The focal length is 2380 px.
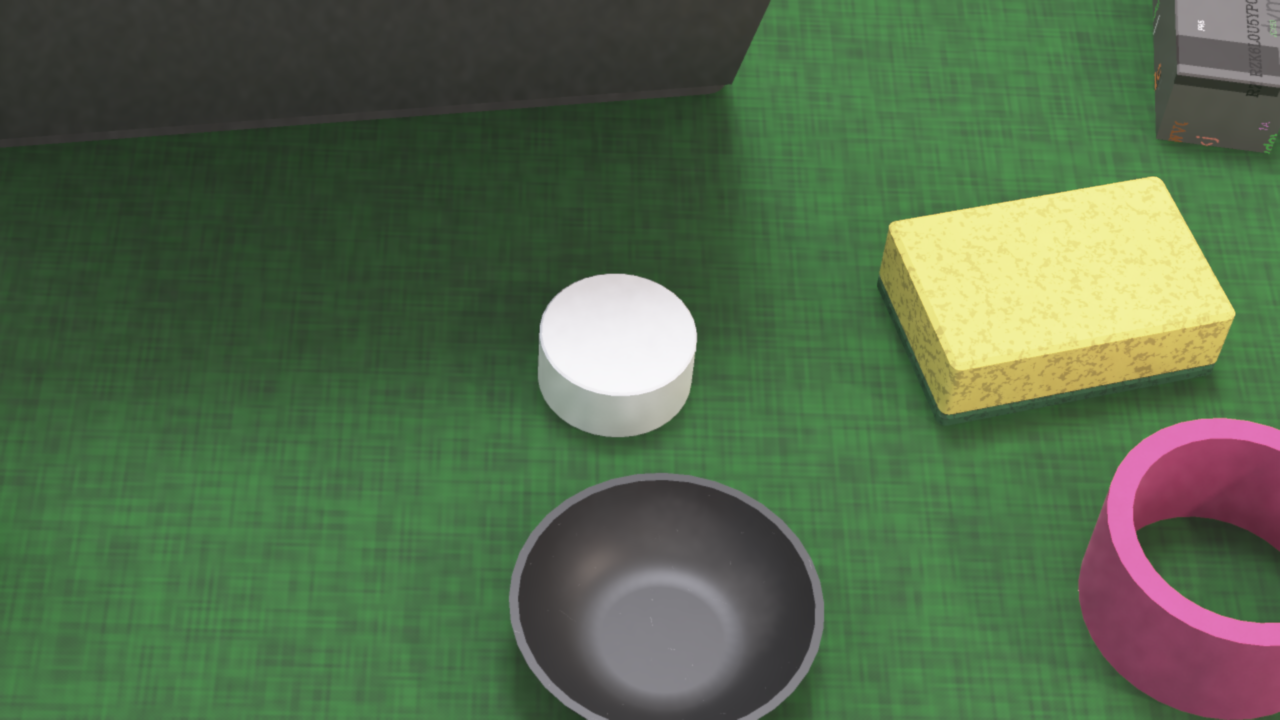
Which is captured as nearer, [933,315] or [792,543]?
[792,543]

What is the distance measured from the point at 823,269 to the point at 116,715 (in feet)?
1.058

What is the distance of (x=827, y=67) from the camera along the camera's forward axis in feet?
3.293

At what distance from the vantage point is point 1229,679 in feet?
2.616

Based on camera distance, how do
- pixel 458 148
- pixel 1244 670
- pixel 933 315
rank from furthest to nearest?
pixel 458 148, pixel 933 315, pixel 1244 670

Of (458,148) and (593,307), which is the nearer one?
(593,307)

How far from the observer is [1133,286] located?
0.889m

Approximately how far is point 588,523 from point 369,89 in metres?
0.215

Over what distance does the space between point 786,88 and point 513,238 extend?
0.467 feet

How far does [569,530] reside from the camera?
2.703 feet

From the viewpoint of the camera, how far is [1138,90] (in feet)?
3.302

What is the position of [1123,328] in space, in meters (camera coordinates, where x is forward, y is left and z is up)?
(0.876, -0.178, 0.012)

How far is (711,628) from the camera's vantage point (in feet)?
2.698

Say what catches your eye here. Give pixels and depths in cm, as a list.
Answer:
- sponge (1052,300): 88.2 cm

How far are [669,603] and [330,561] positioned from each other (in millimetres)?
120

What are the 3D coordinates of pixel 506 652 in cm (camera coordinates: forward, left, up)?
(81.6, 4.6, -10.0)

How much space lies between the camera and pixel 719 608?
32.59 inches

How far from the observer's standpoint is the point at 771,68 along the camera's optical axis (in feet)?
3.285
